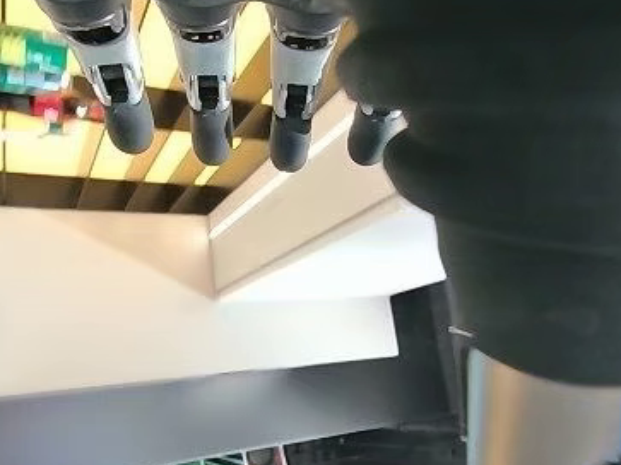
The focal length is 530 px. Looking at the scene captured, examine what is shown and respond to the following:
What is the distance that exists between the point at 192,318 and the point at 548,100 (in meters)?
1.365

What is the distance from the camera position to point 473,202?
0.075 meters

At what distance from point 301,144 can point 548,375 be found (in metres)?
0.141

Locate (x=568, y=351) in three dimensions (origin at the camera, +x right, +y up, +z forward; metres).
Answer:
(0.037, -0.018, 0.083)

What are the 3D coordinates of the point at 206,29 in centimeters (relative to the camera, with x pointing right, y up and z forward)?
(-2.8, 5.4, 14.5)

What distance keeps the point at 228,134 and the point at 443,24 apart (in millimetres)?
163

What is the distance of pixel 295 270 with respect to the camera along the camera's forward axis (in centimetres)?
122.1

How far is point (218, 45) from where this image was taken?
15.4 centimetres

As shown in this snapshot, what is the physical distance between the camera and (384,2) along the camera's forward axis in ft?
0.222

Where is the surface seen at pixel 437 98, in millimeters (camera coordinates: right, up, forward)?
(15, 17, 71)

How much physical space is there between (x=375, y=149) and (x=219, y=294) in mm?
1251

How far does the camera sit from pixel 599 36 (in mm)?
61

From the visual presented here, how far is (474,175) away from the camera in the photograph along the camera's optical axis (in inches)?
2.89

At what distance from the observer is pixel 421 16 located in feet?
0.215

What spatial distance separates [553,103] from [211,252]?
143.6 centimetres

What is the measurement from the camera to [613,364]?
0.083 m

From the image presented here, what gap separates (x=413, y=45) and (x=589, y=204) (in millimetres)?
28

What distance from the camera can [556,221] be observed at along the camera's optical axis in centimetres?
7.1
